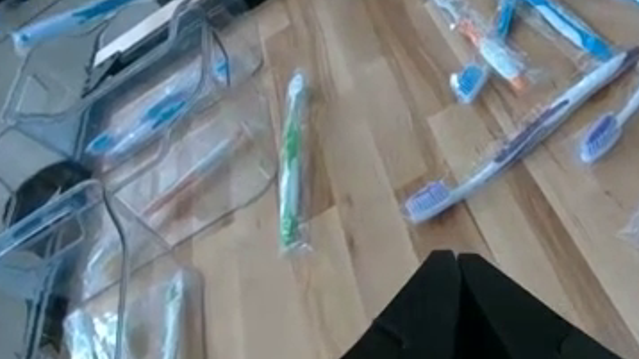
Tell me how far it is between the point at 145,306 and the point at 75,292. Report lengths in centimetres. 9.1 centimetres
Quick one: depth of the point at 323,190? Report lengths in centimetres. 44.8 centimetres
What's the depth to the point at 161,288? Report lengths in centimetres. 48.6 centimetres
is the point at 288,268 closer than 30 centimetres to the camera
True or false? False
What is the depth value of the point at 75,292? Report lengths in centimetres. 53.7 centimetres
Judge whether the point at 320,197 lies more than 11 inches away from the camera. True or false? True
